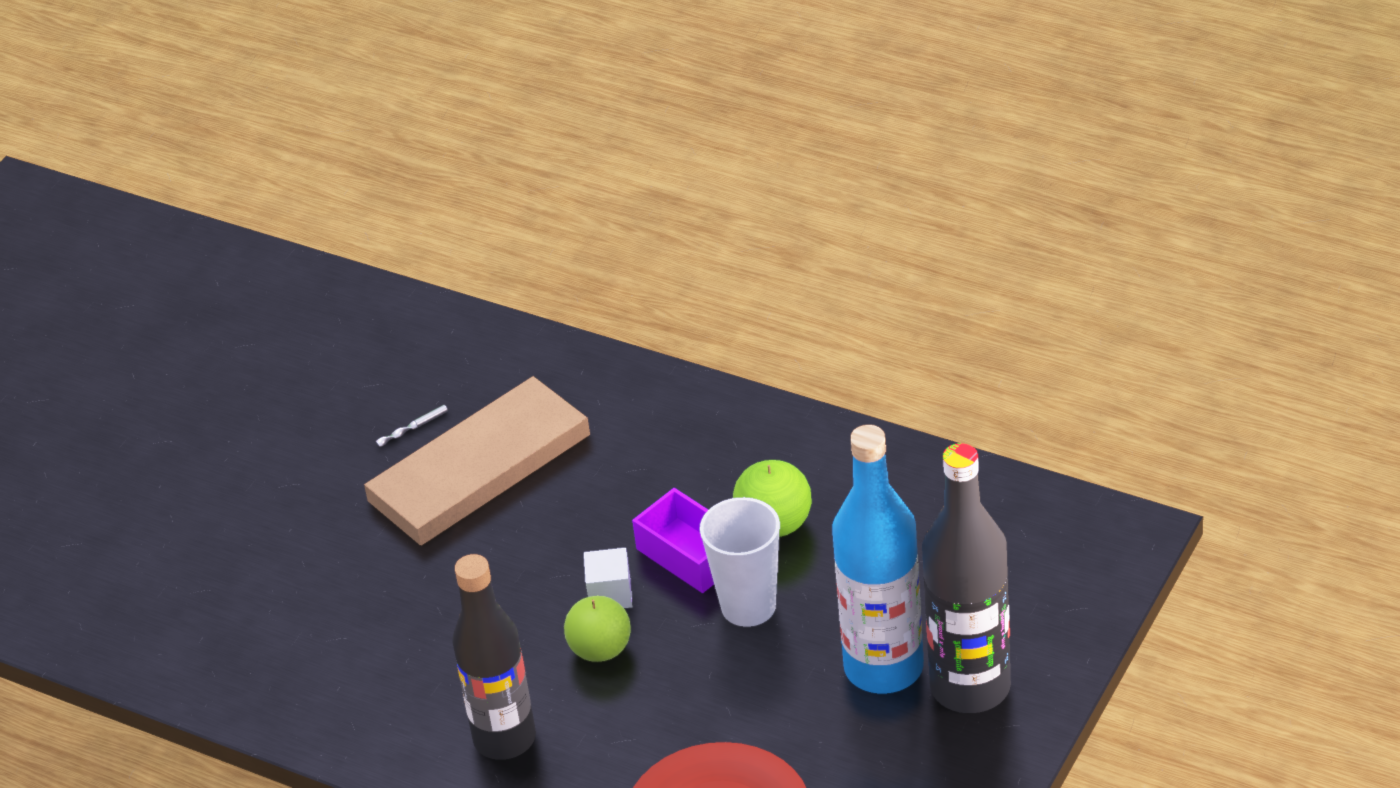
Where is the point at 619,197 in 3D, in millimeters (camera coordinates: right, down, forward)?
(-117, -287, 4826)

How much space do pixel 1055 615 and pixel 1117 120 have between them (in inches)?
71.87

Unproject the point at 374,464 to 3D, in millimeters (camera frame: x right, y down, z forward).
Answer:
(-333, 72, 3387)

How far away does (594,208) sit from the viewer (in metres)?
4.812

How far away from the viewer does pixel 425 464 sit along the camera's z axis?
3344mm

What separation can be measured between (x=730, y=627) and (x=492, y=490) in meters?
0.307

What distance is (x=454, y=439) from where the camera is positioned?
3.367 metres

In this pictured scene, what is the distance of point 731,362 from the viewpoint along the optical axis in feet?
14.931

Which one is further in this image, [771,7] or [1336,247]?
[771,7]

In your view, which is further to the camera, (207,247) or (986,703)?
(207,247)

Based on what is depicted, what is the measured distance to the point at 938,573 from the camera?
296.1cm

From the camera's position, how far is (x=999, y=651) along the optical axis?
3.037 metres

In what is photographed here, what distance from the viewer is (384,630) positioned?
321.8cm

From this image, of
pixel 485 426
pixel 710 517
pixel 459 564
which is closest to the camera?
pixel 459 564

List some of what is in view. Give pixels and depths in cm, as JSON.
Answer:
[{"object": "box", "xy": [476, 460], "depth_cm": 334.2}, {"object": "cup", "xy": [743, 558], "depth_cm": 310.0}]

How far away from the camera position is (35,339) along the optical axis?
3571 mm

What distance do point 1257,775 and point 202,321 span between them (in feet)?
4.495

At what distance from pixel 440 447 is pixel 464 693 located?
0.387 meters
